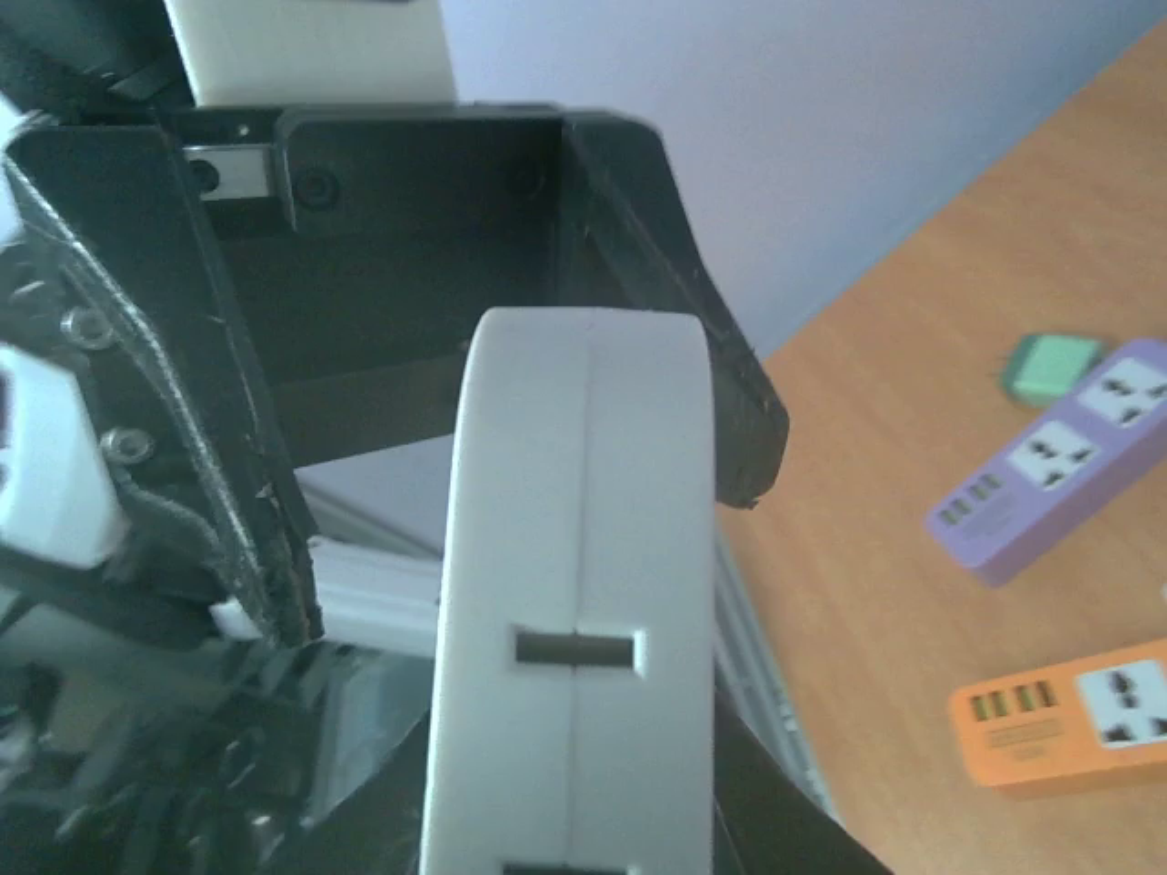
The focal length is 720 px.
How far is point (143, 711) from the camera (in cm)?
280.8
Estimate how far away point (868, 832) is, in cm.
39.9
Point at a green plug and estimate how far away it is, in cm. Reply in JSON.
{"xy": [1047, 365], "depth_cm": 42.9}
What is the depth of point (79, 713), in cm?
268.6
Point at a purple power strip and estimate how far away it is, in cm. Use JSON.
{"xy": [1100, 438], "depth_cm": 38.3}
